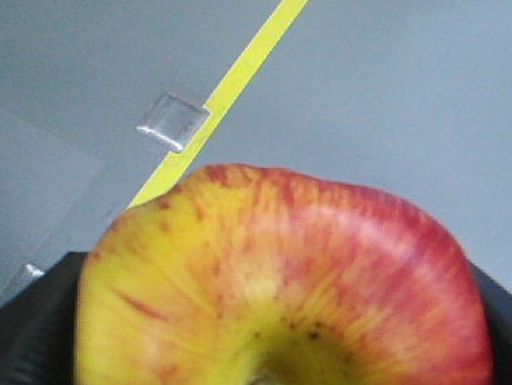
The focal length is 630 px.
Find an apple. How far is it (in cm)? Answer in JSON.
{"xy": [283, 321], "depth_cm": 10.0}
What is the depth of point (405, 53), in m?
1.425
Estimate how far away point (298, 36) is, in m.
1.464
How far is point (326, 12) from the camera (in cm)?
149.7
